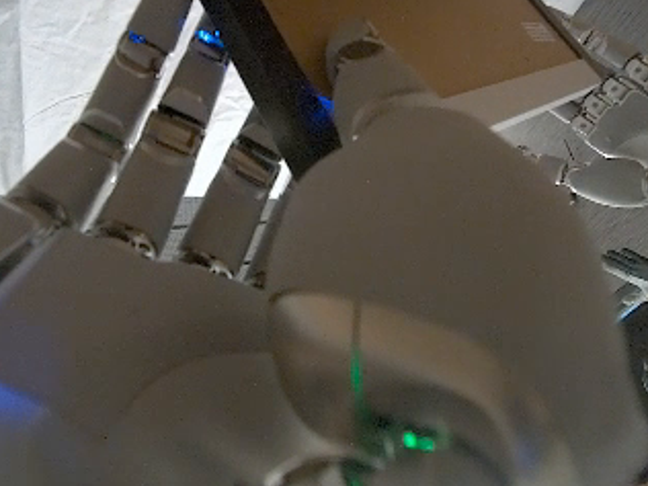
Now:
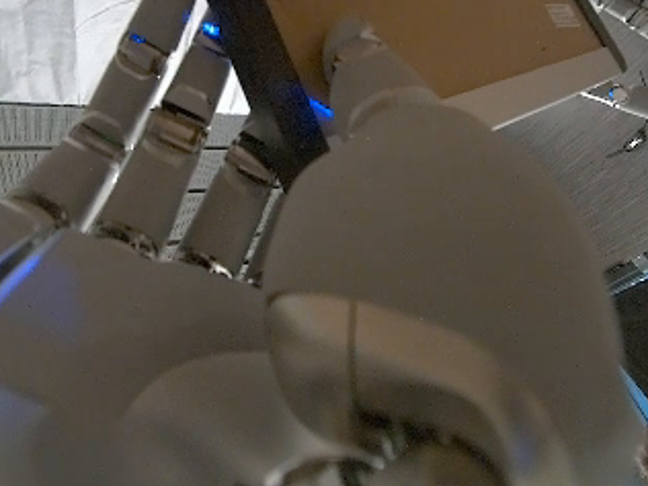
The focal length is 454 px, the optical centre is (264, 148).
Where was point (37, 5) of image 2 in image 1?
out of view
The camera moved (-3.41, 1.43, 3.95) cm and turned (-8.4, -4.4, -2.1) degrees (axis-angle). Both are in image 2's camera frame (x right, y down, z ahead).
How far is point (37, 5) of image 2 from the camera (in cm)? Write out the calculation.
Same point in image 1: out of view, so can't triangulate
Depth ≈ 72.1 cm
